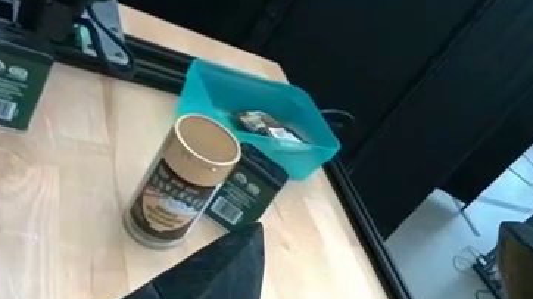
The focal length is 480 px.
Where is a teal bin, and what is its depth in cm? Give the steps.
Location: (224, 92)
Edges: (188, 72), (333, 154)
Span in pixels = sqrt((333 - 188)^2 + (154 - 72)^2) = 167 px
Physical span ≈ 19.8 cm
Distance = focal length * physical span / span in pixels = 480 * 19.8 / 167 = 56.9 cm
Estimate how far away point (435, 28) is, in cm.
145.2
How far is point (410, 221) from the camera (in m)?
2.60
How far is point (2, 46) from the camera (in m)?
0.36
